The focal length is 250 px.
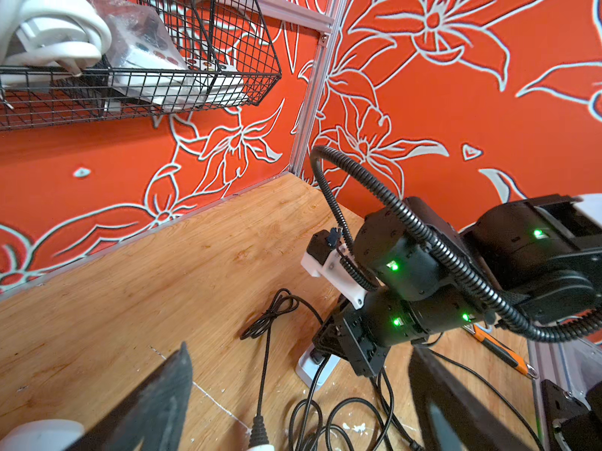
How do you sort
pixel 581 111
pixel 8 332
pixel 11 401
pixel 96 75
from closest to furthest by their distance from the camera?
1. pixel 96 75
2. pixel 11 401
3. pixel 8 332
4. pixel 581 111

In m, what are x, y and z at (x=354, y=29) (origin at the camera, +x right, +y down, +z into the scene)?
(0.137, -0.473, 0.638)

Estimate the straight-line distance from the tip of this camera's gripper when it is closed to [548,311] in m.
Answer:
0.195

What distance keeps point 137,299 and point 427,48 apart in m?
0.749

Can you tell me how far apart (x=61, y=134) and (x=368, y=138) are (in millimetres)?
656

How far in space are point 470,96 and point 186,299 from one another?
695 mm

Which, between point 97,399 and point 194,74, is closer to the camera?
point 194,74

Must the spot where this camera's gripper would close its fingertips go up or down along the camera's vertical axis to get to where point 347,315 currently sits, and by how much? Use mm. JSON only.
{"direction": "down", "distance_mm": 48}

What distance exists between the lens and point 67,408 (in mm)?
286

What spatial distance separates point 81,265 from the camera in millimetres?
409

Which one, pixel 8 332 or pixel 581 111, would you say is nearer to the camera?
pixel 8 332

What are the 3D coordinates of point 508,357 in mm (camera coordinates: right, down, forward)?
(387, 230, 483)

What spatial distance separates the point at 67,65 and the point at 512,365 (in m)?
0.724

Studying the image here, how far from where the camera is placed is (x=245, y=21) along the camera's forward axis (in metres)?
0.460

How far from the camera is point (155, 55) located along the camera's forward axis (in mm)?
244

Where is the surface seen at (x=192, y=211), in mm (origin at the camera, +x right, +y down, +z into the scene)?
(-253, -32, 588)

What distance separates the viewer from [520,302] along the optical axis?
18.1 cm

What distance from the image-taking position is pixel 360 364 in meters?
0.292

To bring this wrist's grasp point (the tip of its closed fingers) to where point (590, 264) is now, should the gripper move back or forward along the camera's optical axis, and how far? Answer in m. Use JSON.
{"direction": "forward", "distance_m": 0.069}

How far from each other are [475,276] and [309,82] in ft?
2.302

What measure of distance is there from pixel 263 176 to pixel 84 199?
1.493 ft

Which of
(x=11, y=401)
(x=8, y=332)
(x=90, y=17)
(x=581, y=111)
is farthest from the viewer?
(x=581, y=111)

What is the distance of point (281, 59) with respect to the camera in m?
0.589

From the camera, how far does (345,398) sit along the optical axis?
37.1 cm

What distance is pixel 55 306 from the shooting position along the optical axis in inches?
14.03

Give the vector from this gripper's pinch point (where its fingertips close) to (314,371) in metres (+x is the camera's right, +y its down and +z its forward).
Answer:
(0.020, 0.147, 0.270)
